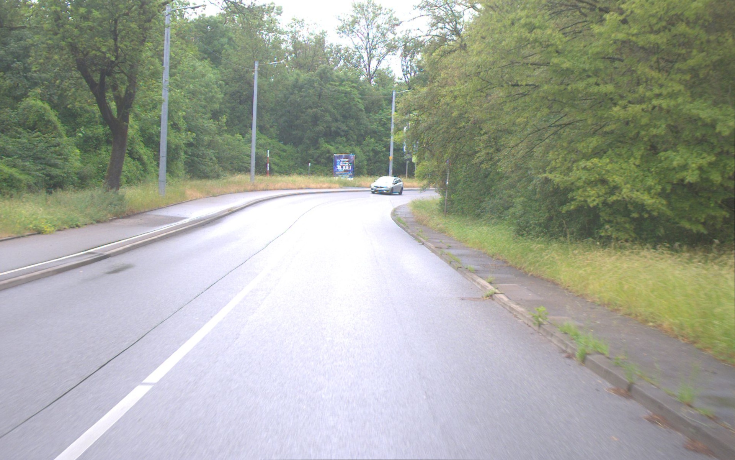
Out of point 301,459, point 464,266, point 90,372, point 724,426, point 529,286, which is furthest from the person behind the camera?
point 464,266

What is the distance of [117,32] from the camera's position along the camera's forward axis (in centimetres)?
4392

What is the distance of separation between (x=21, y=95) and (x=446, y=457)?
61.2 meters

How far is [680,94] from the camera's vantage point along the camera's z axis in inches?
962

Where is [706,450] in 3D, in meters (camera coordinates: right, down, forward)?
(2.18, 1.43, 8.38)

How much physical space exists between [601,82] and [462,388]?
49.6 feet

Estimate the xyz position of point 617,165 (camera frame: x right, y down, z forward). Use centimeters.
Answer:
(462, -109, 2400)

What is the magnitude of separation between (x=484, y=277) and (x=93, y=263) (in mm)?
7607

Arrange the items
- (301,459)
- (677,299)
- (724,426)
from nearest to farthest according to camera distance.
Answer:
1. (301,459)
2. (724,426)
3. (677,299)

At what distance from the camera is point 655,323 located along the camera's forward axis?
16.0 m

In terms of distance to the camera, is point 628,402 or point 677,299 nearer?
point 628,402

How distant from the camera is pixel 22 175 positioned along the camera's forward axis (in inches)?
1905

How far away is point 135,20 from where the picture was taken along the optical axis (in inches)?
1758

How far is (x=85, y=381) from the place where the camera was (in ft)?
35.6

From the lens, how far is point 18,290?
19.8 meters

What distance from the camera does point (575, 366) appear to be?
12741mm

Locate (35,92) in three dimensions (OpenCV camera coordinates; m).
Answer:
(-16.39, -6.56, 65.15)

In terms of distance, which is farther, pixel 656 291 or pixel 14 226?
pixel 14 226

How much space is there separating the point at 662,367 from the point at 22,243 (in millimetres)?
20215

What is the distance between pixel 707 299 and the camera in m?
14.6

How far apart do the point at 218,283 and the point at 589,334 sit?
30.8 feet

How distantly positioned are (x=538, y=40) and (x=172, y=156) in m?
37.6

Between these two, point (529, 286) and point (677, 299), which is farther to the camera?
point (529, 286)
